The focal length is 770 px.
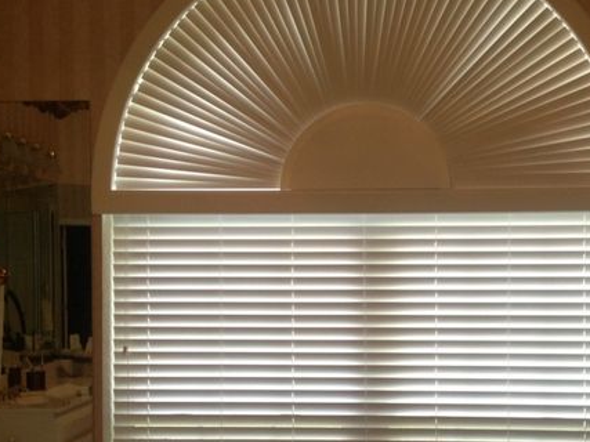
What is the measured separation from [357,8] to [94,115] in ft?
2.81

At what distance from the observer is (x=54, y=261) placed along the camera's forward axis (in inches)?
94.4

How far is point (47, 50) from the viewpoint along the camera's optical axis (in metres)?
2.47

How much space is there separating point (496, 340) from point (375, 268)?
429 millimetres

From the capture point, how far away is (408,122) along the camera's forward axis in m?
2.32

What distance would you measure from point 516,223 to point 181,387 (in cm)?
115

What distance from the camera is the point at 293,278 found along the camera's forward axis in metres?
2.37

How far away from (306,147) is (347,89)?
0.21m

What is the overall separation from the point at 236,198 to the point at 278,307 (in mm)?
357

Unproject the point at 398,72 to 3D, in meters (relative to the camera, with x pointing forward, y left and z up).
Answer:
(2.32, -0.31, 0.44)

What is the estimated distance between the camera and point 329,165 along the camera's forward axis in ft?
7.63

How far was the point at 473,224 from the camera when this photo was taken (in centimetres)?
231

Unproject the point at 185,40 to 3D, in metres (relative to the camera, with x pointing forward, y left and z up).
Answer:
(2.43, 0.33, 0.54)

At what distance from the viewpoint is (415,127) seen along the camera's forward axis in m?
2.31

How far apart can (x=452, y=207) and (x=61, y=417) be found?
1.34 metres

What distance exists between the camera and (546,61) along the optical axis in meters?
2.28

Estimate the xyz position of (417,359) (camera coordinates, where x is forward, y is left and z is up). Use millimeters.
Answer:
(2304, -375, -423)

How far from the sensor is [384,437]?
2.30 m
